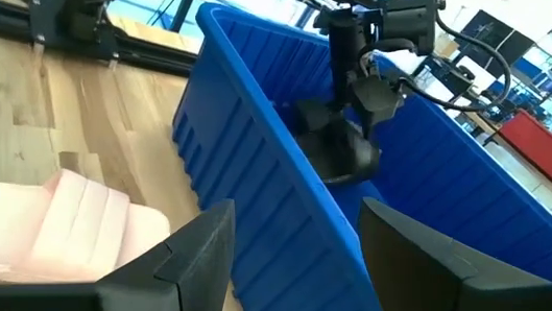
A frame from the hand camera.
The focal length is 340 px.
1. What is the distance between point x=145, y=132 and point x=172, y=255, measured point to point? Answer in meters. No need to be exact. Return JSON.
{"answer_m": 0.49}
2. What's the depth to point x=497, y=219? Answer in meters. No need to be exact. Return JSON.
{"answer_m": 0.60}
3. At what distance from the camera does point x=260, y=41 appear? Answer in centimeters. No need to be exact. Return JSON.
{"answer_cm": 52}
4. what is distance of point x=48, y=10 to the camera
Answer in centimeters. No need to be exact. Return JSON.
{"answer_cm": 56}
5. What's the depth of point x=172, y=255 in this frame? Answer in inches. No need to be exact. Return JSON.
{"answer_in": 3}
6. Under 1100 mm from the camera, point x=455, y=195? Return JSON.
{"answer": true}
